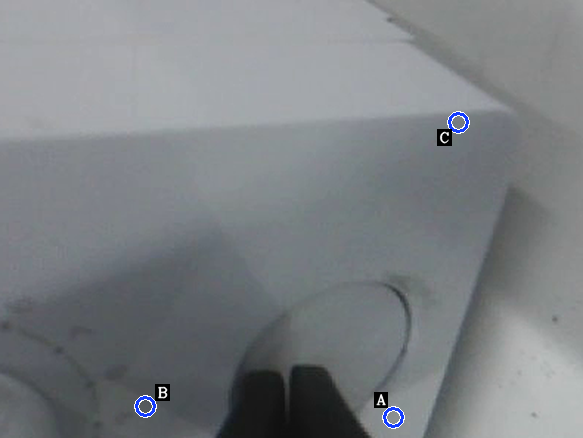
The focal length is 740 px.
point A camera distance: 5.7 in
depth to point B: 4.3 in
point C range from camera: 4.4 in
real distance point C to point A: 2.4 in
